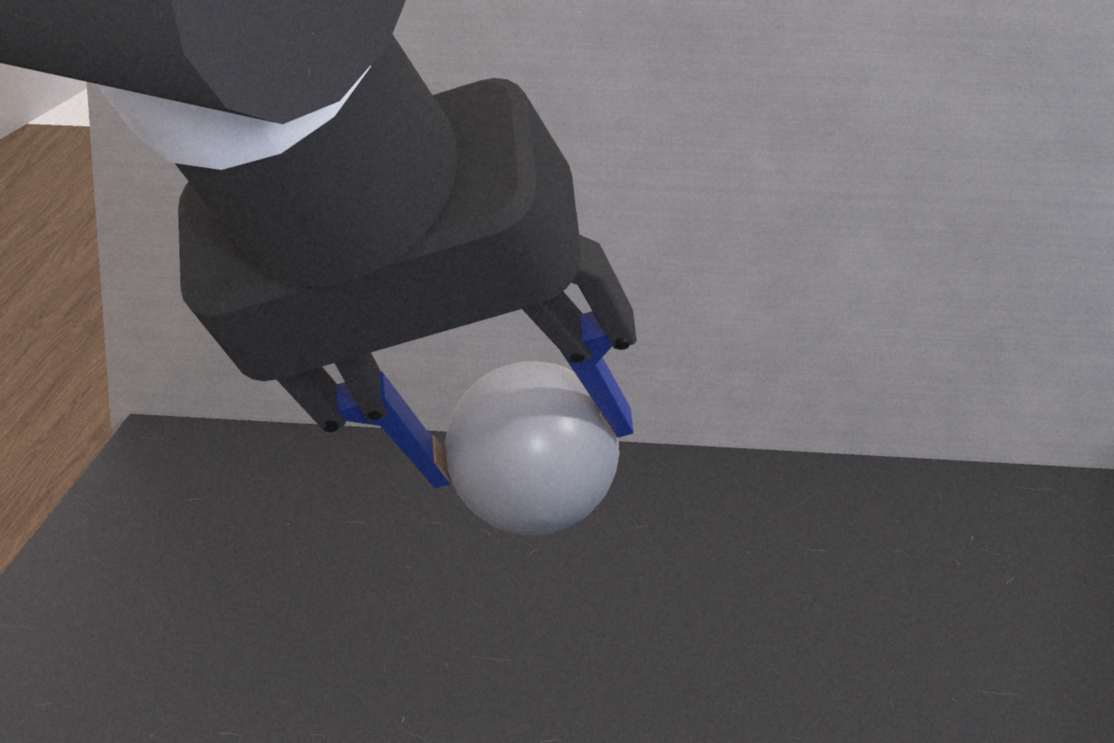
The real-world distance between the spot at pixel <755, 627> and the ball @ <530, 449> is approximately 0.613 m.
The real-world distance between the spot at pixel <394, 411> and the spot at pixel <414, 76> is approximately 0.155 m.
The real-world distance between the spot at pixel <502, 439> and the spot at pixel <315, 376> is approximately 0.065 m.
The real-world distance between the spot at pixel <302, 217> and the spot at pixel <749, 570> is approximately 0.828 m.
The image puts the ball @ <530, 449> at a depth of 1.138 m.
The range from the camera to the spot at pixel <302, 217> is 0.997 m.
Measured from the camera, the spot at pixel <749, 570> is 1.796 m away.
